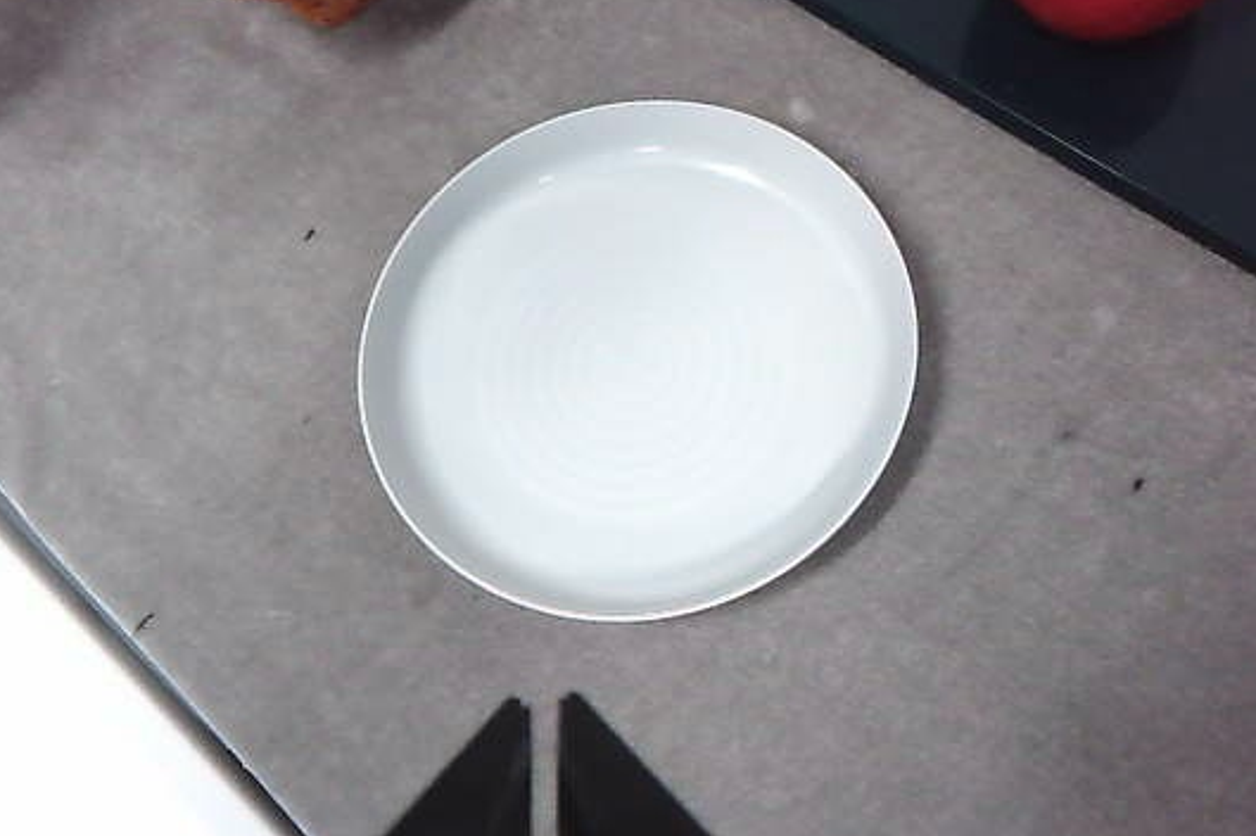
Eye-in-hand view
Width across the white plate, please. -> I'd estimate 18.5 centimeters.
